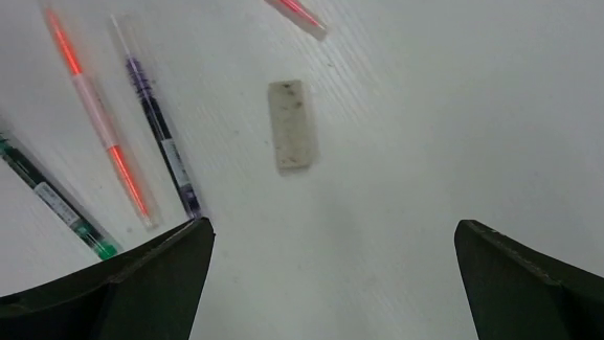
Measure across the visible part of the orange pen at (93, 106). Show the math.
Actual span ≈ 15.1 cm
Endpoints: (44, 4), (151, 226)
Span in pixels = √((151 − 44)² + (226 − 4)²) = 246 px
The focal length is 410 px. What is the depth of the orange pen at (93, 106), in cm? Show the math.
Distance = focal length × actual span ÷ span in pixels = 410 × 15.1 ÷ 246 = 25.2 cm
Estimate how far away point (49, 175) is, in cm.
24.5
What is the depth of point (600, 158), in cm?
29.3
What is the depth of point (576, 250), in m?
0.29
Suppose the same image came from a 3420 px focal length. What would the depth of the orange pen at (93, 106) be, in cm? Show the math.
Distance = focal length × actual span ÷ span in pixels = 3420 × 15.1 ÷ 246 = 209.9 cm
